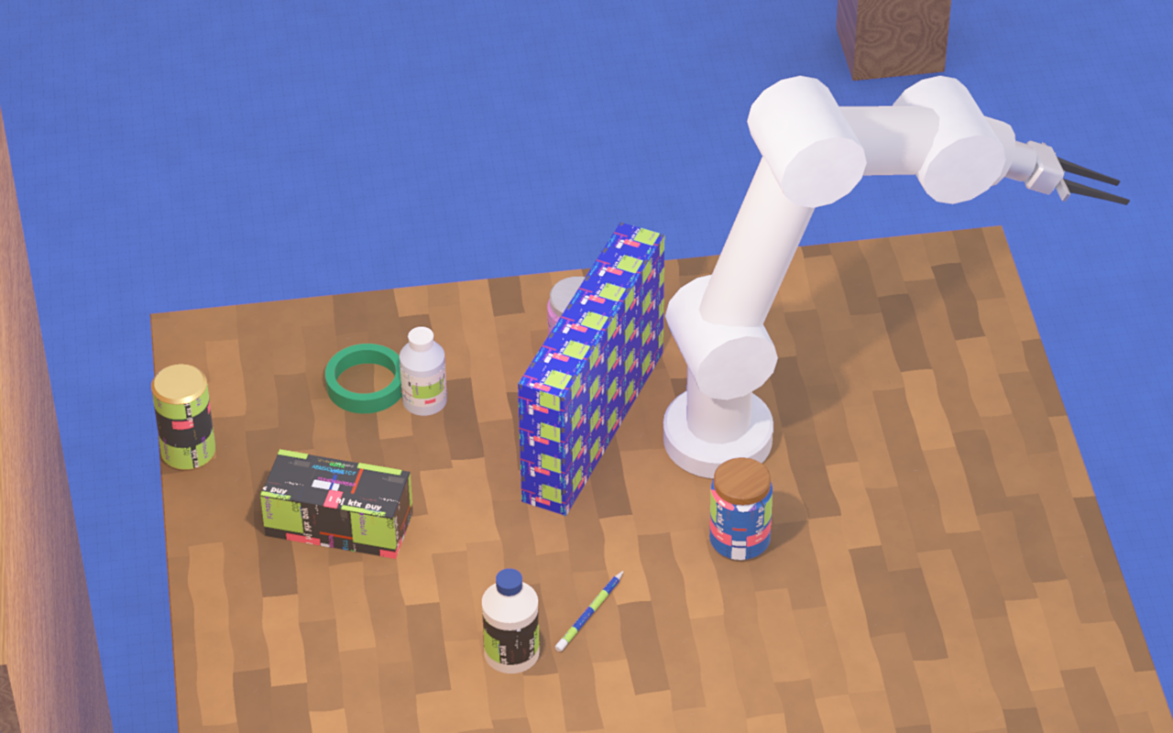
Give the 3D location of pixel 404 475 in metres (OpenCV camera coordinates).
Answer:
(-0.213, 0.128, 3.737)

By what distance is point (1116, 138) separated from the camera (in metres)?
5.676

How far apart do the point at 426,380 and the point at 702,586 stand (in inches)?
17.14

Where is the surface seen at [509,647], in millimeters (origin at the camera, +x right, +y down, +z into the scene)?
(-87, 316, 3588)

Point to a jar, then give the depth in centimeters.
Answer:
(740, 508), 367.2 centimeters

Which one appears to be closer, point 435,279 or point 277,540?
point 277,540

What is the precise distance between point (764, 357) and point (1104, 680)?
0.537m

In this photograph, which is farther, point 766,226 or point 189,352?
point 189,352

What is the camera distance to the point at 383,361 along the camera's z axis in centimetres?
396.1

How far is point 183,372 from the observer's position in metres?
3.791

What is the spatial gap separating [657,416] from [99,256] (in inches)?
72.61

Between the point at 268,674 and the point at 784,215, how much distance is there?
0.783 m

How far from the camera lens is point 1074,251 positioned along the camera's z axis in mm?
5471

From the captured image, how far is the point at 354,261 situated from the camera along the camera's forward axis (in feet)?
17.933

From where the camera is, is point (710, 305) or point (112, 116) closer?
point (710, 305)

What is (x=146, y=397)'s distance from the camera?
5.241 m

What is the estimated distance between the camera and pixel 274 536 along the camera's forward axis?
3.766 metres

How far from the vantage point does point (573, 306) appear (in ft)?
12.304
